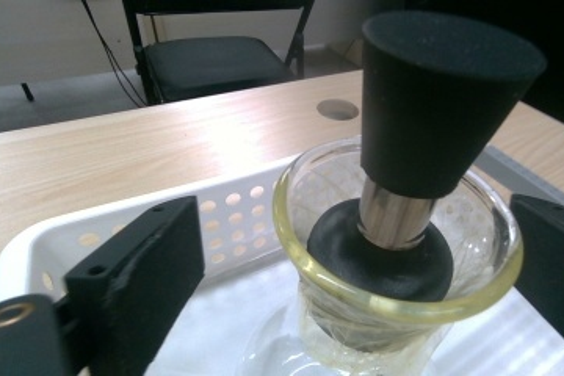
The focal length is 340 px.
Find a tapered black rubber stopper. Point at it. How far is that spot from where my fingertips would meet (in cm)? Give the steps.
Where the fingertips would meet: at (347, 210), depth ~ 11.4 cm
Tapered black rubber stopper: at (453, 69), depth ~ 4.1 cm
Ahead = object depth - fingertip depth = 4.1 - 11.4 = -7.3 cm
Right of the fingertips ~ 0.7 cm
Down from the fingertips ~ -2.2 cm
Total distance = sqrt(ahead**2 + right**2 + down**2) = sqrt((-7.3)**2 + 0.7**2 + (-2.2)**2) = 7.7 cm
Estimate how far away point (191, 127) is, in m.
0.347
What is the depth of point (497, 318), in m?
0.213
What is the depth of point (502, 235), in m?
0.063
